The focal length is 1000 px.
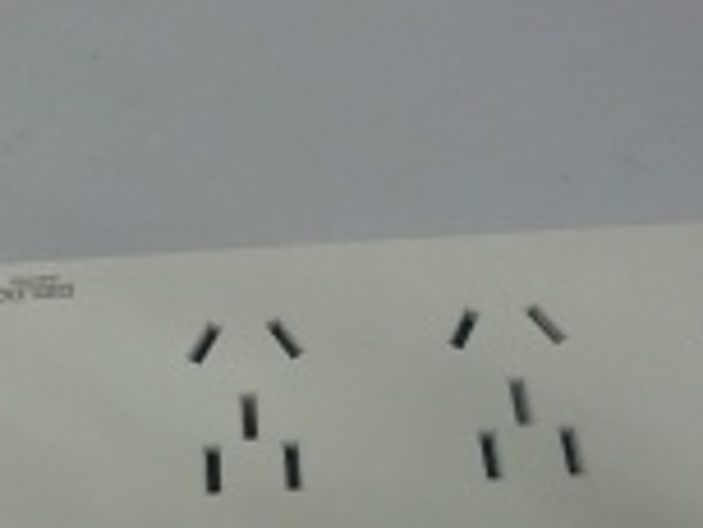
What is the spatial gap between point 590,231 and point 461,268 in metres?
0.025

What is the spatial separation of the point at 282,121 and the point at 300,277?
0.064 meters

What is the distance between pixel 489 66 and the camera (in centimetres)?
24.6

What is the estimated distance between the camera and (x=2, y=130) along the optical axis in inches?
8.92

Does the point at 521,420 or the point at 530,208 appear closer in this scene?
the point at 521,420

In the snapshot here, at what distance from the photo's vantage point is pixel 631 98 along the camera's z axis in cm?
24.2

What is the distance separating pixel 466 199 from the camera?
22.4 centimetres

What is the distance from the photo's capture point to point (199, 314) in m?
0.174

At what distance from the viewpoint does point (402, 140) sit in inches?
9.13

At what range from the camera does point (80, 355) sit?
167mm

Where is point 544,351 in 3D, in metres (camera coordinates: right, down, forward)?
(0.032, 0.015, 0.175)

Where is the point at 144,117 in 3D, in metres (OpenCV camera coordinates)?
(-0.048, -0.034, 0.231)

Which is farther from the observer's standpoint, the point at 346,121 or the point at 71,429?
the point at 346,121

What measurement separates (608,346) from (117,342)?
0.083 m

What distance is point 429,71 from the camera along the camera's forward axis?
0.244m

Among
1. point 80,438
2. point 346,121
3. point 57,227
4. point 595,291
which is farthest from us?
point 346,121

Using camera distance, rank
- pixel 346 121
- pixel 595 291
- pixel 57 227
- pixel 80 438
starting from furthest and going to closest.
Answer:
pixel 346 121 → pixel 57 227 → pixel 595 291 → pixel 80 438

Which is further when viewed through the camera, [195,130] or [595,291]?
[195,130]

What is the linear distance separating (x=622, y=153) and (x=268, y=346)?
102 mm

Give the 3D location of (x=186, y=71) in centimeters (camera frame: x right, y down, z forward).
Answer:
(-4.0, -4.6, 24.0)

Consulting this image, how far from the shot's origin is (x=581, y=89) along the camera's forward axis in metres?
0.243

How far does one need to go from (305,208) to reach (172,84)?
0.048m
